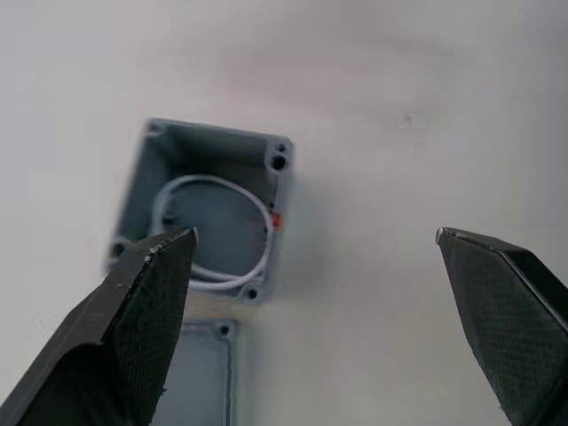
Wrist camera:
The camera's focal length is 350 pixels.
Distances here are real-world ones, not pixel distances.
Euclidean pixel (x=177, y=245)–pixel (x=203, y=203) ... 9.6 centimetres
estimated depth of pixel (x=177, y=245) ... 8.7 centimetres
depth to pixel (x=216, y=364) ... 16.4 centimetres
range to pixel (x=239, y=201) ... 18.1 centimetres
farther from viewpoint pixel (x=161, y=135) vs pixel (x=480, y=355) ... pixel (x=161, y=135)
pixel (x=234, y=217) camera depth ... 18.0 centimetres
